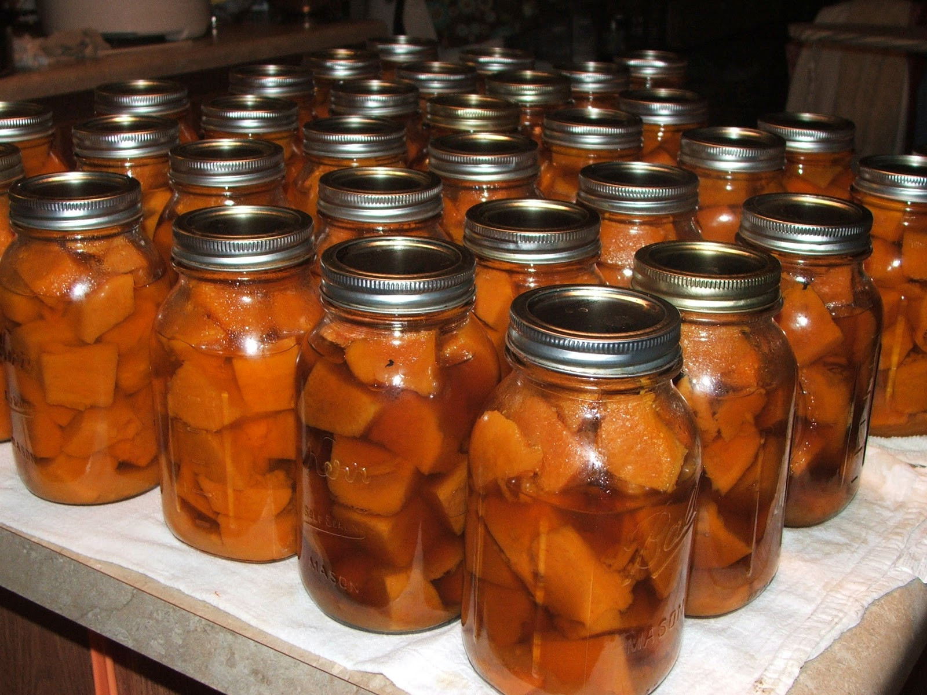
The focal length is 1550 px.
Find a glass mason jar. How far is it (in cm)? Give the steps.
Pixel: (389, 431)
Endpoints: (378, 631), (402, 239)
Apparent span = √((402 − 378)² + (631 − 239)²) = 393 px
Physical span ≈ 17.9 cm
Depth = focal length × physical span / apparent span = 1550 × 17.9 / 393 = 70.6 cm
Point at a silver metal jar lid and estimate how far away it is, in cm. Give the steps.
Pixel: (594, 331)
Endpoints: (509, 322), (678, 340)
Apparent span = √((678 − 509)² + (340 − 322)²) = 170 px
Physical span ≈ 7.1 cm
Depth = focal length × physical span / apparent span = 1550 × 7.1 / 170 = 64.7 cm
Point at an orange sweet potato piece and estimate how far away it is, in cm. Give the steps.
Pixel: (639, 443)
Endpoints: (610, 401), (670, 489)
Apparent span = √((670 − 610)² + (489 − 401)²) = 107 px
Physical span ≈ 4.5 cm
Depth = focal length × physical span / apparent span = 1550 × 4.5 / 107 = 65.2 cm
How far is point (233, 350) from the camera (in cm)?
74.9
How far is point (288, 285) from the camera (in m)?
0.772
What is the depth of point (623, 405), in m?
0.657
